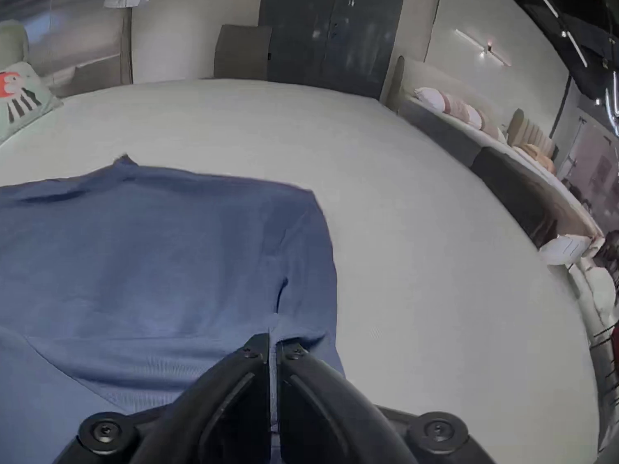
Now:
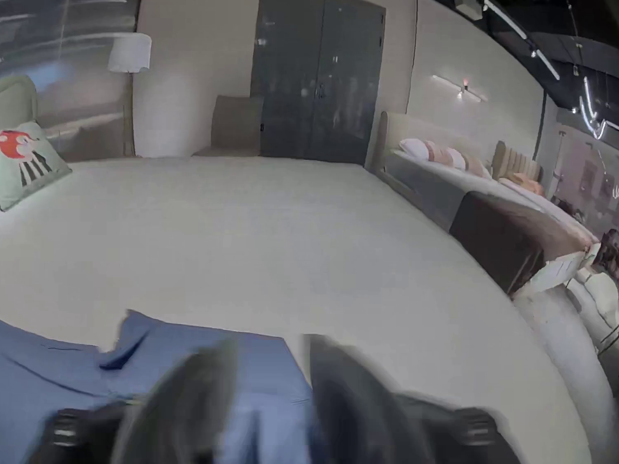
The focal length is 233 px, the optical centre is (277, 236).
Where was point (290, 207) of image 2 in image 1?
[298, 117]
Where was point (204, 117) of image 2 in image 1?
[208, 51]
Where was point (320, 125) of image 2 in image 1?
[332, 64]
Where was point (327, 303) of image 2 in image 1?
[343, 204]
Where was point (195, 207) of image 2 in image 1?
[189, 114]
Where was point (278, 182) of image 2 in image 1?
[285, 98]
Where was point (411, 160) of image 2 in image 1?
[427, 109]
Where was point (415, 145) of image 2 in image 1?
[431, 95]
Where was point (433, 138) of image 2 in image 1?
[451, 91]
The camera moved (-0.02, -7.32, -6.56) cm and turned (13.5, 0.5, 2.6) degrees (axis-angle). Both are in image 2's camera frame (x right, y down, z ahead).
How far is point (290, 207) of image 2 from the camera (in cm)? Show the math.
In image 1: (298, 117)
Lens distortion: too large to triangulate
Depth ≈ 58.6 cm
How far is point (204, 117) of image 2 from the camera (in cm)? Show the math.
In image 1: (208, 51)
Lens distortion: too large to triangulate
Depth ≈ 224.8 cm
